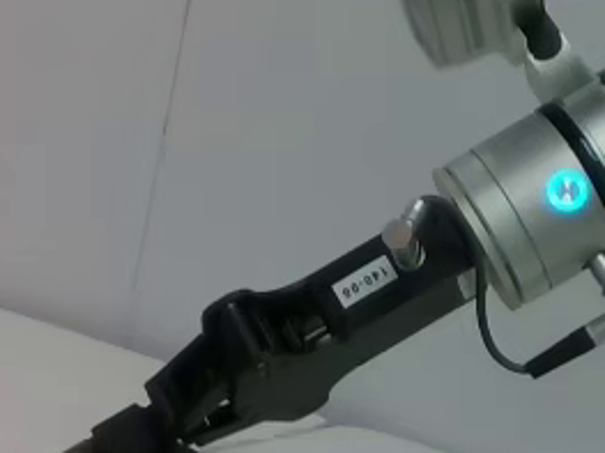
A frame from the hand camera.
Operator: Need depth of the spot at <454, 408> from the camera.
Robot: I'd estimate 90.8 cm.
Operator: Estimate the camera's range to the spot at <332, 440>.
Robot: Around 87.5 cm.
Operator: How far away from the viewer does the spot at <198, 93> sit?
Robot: It's roughly 100.0 cm from the lens.
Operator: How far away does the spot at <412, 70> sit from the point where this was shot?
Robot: It's about 92.3 cm away.
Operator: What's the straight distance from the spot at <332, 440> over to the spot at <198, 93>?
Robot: Approximately 27.5 cm.
